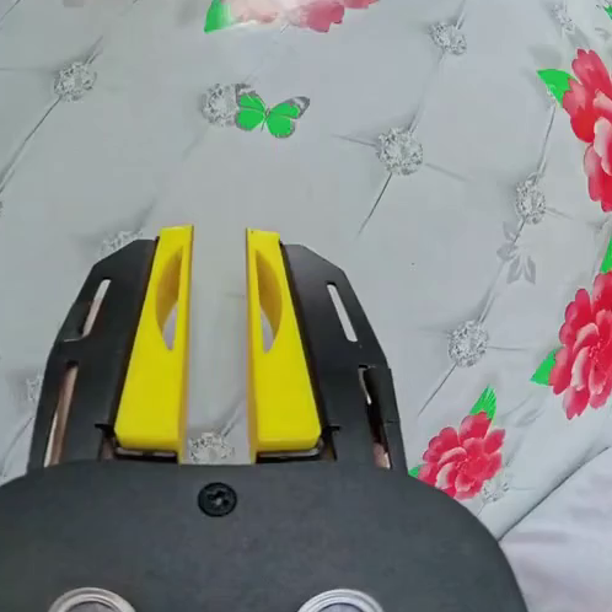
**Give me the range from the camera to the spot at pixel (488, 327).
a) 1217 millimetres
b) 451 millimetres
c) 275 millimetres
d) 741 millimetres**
c)

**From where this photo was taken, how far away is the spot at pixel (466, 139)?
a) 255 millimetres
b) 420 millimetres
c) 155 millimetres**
a)

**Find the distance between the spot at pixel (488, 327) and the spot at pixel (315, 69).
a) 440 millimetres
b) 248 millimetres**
b)

